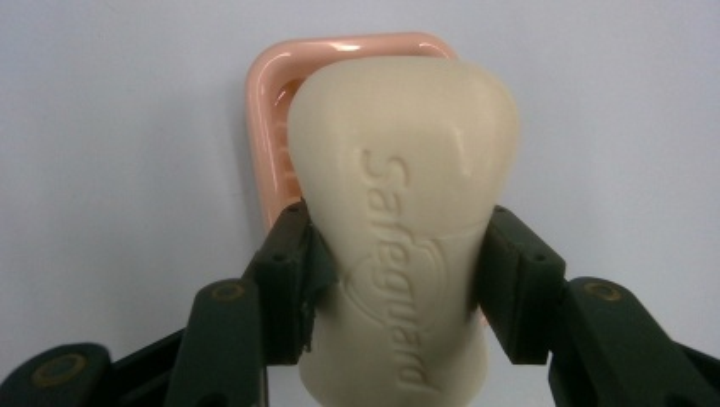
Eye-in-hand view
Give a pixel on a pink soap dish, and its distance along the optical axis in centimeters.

(265, 119), 13.4 centimetres

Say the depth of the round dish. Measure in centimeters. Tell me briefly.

I can't find the round dish in this picture.

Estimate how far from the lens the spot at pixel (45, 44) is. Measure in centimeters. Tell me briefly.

Around 13.7 centimetres.

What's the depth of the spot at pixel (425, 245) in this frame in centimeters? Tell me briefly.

Around 8.0 centimetres.

